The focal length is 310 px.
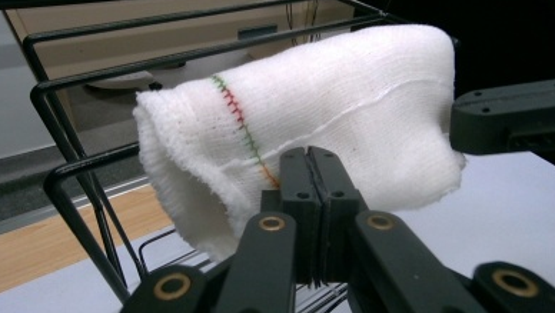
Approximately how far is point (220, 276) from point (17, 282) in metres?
0.394

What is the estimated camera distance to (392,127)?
13.4cm

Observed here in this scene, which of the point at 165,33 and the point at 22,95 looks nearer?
the point at 22,95

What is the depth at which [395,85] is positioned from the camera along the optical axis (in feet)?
0.438

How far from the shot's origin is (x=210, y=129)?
0.095 metres

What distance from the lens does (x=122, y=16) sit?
1.125m

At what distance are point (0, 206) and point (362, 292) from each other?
144.2 centimetres

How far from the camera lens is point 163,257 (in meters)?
0.346

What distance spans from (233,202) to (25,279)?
1.211 ft

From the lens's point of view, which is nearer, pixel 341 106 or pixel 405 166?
pixel 341 106

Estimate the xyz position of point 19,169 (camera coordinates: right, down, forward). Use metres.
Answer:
(-1.017, 0.051, 1.200)

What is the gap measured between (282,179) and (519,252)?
44.2 cm

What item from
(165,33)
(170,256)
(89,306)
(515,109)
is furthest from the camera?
(165,33)

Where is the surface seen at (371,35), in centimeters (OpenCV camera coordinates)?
(4.0, -5.2, 13.3)

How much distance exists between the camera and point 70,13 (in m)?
1.038

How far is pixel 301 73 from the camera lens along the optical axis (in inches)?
4.07

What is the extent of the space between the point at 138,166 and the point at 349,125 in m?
1.325

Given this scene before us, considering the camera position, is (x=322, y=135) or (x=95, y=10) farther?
(x=95, y=10)

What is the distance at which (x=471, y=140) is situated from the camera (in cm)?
13.4

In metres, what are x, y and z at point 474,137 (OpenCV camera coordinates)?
(0.084, -0.008, 0.133)

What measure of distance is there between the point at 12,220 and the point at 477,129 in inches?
54.01

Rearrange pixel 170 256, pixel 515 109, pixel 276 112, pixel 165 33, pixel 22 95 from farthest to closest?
pixel 165 33 → pixel 22 95 → pixel 170 256 → pixel 515 109 → pixel 276 112

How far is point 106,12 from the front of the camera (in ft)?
3.586
